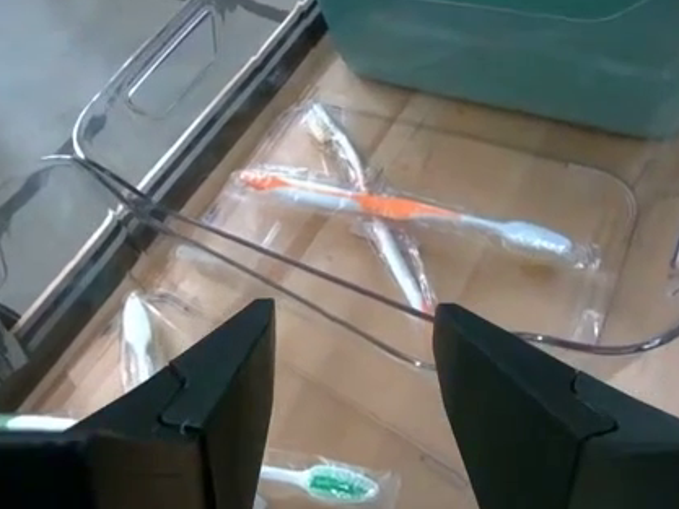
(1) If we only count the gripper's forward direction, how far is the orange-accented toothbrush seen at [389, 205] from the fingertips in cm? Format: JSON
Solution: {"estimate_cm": 18.3}
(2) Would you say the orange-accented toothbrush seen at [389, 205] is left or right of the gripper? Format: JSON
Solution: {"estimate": "right"}
